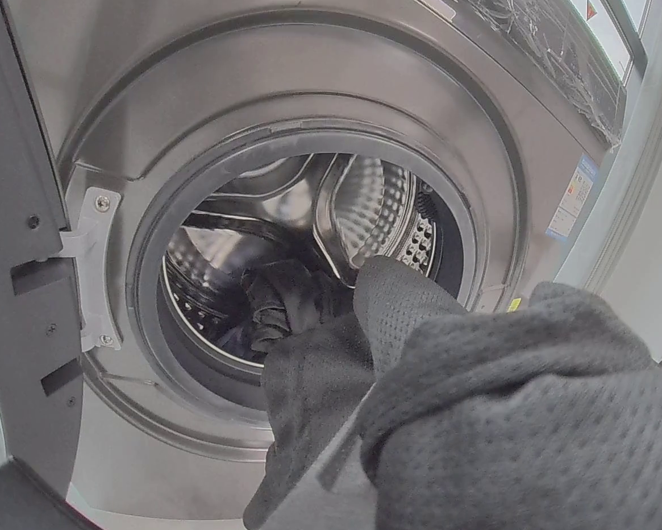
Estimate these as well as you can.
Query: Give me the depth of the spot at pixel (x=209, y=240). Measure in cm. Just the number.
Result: 50.1
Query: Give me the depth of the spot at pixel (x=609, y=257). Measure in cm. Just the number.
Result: 140.7
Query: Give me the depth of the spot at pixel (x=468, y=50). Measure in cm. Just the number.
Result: 15.8
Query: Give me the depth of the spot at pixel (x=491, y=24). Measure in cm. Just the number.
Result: 14.7
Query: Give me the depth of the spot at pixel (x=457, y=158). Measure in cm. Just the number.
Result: 21.3
